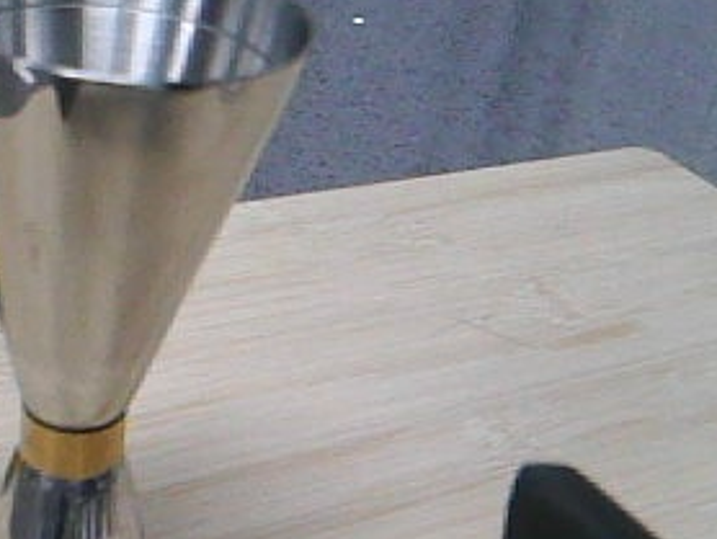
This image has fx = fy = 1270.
For this image, determine the depth of point (112, 339). (Unit: cm) Format: JSON
=> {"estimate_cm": 15.7}
Compute the norm of the vector from point (313, 264) to point (223, 429). (Unit: cm) Format: JSON
=> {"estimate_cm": 7.7}
Point (313, 264) nearer to the lens than point (318, 114)? Format: JSON
=> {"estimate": true}
Find the real distance, not the image one, between point (318, 114) and point (372, 308). (Unit: cm) Format: JSON
=> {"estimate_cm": 15.8}
